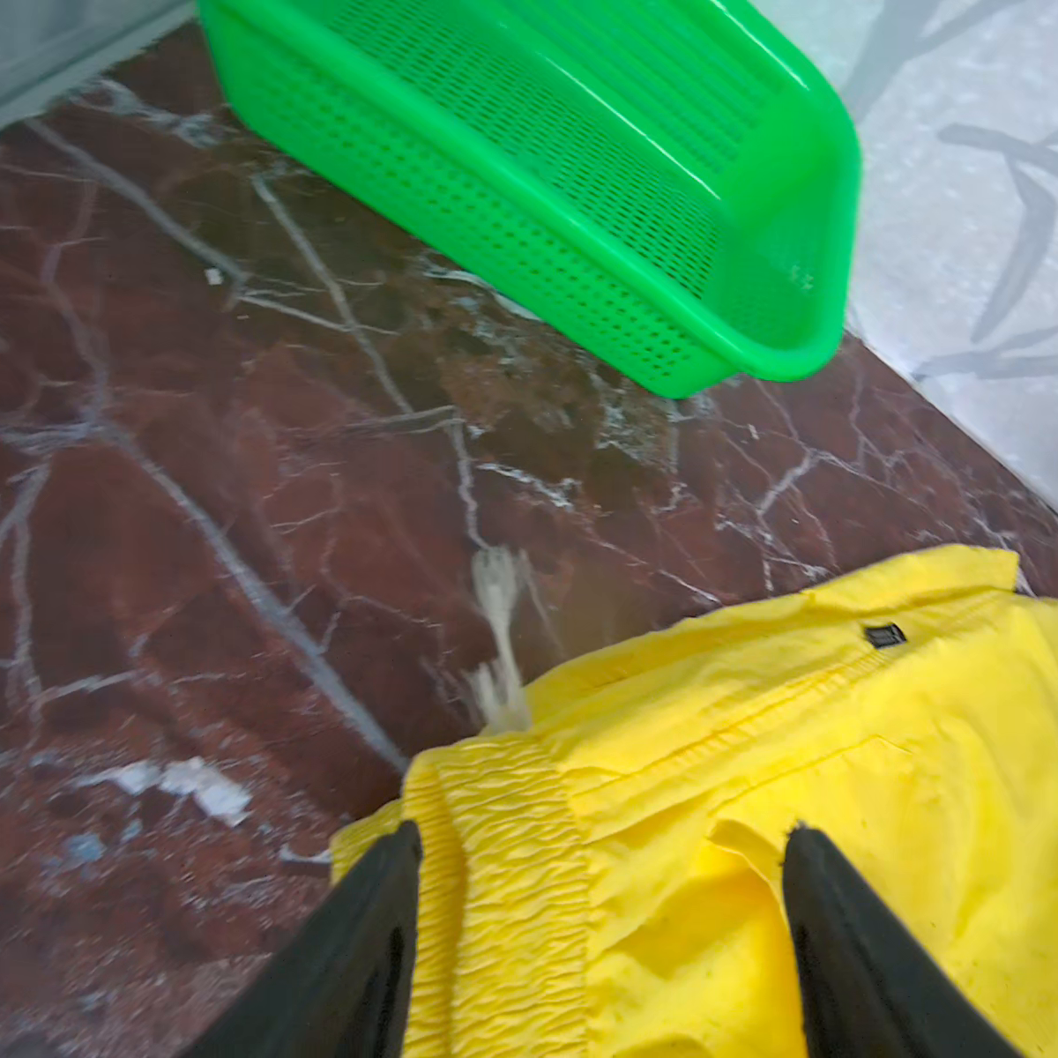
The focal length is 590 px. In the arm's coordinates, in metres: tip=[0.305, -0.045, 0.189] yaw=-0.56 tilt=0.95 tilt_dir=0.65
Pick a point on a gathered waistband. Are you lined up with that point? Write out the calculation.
Gathered waistband: pixel (507, 825)
Spot straight below the gripper: (442, 827)
Gap right in the image ≈ 0.022 m
Gap up in the image ≈ -0.001 m
Image right, in the arm's axes = (cos(yaw), sin(yaw)) = (cos(-0.56), sin(-0.56)) = (0.847, -0.531)
Image up, in the arm's axes = (-sin(yaw), cos(yaw)) = (0.531, 0.847)
Move = gap right × image right + gap up × image up = 0.022 × (0.847, -0.531) + (-0.001) × (0.531, 0.847) = (0.018, -0.013) m
Goal = tip + move = (0.305, -0.045) + (0.018, -0.013) = (0.323, -0.058) m
Length of the move = √(0.018² + (-0.013)²) = 0.022 m
Lined up (within 0.02 m)? 0.022 ≥ 0.02, so no
